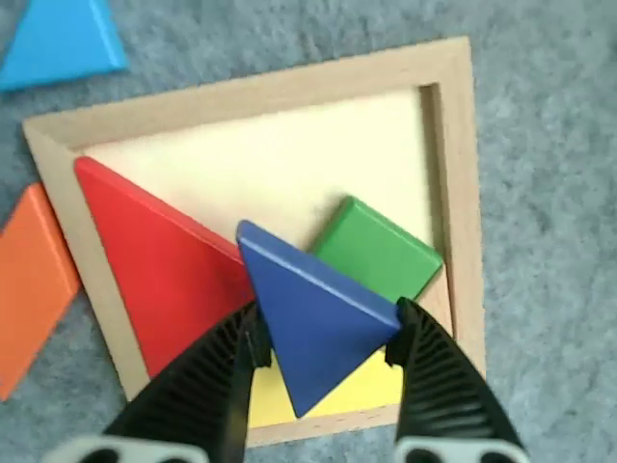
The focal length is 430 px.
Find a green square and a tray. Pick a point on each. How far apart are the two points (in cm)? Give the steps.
Green square: pixel (381, 257), depth: about 13.3 cm
Tray: pixel (260, 93), depth: about 11.6 cm
Difference in the image plane: about 5.6 cm
Depth difference = 13.3 - 11.6 = 1.7 cm
Total distance = sqrt(difference in the image plane^2 + depth difference^2) = sqrt(5.6^2 + 1.7^2) = 5.9 cm
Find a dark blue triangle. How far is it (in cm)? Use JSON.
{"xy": [319, 310], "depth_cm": 10.5}
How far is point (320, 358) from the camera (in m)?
0.115
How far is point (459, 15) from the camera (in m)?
0.120
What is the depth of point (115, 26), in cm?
11.6
